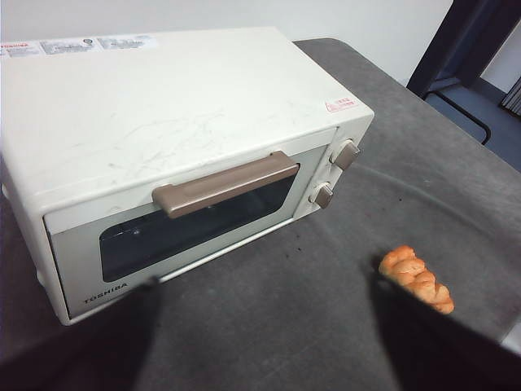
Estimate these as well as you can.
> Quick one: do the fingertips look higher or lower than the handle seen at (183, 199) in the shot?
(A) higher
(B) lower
(B)
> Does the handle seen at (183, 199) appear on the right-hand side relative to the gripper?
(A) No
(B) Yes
(A)
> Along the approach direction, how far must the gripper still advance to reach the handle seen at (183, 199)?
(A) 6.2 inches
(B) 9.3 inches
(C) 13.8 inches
(A)
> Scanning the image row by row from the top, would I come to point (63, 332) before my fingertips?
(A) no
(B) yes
(A)
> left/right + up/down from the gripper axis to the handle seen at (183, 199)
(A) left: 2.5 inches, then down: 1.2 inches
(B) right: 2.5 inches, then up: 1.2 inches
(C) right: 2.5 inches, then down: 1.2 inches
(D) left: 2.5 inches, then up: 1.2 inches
(A)
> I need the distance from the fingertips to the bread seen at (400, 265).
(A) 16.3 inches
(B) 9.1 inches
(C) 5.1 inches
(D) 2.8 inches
(A)
